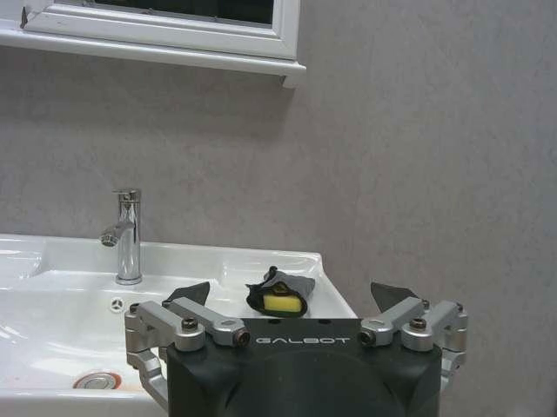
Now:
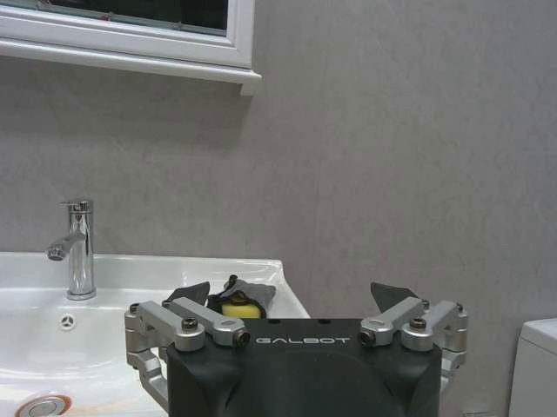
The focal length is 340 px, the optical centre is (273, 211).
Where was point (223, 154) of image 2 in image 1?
[264, 146]
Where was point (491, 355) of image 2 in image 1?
[539, 361]
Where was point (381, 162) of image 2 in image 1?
[425, 155]
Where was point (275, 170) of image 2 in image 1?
[316, 163]
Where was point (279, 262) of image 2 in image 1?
[318, 255]
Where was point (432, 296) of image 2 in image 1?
[476, 296]
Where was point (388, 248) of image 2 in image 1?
[430, 244]
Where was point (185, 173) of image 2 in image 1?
[228, 165]
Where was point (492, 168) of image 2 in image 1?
[546, 163]
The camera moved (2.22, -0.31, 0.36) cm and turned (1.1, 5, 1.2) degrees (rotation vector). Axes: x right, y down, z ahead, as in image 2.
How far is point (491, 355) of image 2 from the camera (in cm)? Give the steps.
Match in image 1: (539, 361)
Lens distortion: small
Without the rotation = (539, 361) rotated by (-1.1, -5, -1.2) degrees = (499, 354)
Shift in x = 499 - 491 = 8 px, too small to triangulate
Depth: about 89.4 cm
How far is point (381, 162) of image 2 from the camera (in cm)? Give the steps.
Match in image 1: (425, 155)
Lens distortion: small
Without the rotation = (425, 155) rotated by (-1.1, -5, -1.2) degrees = (389, 161)
Shift in x = 389 - 381 = 8 px, too small to triangulate
Depth: about 79.9 cm
